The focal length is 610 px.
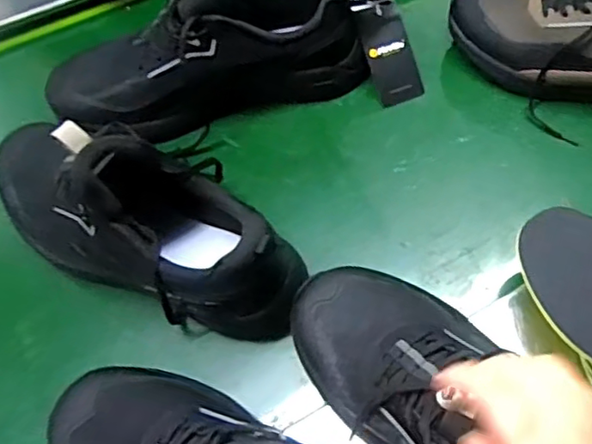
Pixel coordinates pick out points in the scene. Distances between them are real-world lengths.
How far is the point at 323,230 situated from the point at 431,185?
0.403ft

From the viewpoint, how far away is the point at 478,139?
0.637m

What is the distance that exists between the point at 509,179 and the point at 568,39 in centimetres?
15.5

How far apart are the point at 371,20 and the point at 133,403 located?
16.77 inches

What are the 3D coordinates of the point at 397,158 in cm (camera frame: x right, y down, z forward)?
(11.1, -6.9, 64.0)

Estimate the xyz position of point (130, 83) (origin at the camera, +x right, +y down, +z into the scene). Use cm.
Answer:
(-15.3, -13.6, 62.2)

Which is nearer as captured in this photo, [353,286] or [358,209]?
[353,286]

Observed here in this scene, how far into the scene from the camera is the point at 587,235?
0.484 metres

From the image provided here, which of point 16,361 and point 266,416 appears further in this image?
point 16,361

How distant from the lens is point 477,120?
0.646 meters

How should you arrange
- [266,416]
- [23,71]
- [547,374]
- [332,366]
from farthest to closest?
1. [23,71]
2. [266,416]
3. [332,366]
4. [547,374]

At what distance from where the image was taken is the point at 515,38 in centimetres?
60.8

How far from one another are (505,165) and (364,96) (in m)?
0.175

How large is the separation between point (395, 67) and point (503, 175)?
17.1 centimetres

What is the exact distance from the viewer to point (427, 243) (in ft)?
1.941

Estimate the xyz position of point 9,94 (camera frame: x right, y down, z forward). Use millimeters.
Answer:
(-316, -148, 762)

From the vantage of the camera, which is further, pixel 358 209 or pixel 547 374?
pixel 358 209

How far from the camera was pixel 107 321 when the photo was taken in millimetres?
612

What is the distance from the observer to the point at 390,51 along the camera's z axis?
64.9 centimetres

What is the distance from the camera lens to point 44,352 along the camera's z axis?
62.0 centimetres

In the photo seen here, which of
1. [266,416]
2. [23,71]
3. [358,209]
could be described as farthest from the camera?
[23,71]

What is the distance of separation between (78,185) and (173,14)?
192 millimetres

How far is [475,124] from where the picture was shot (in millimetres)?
646
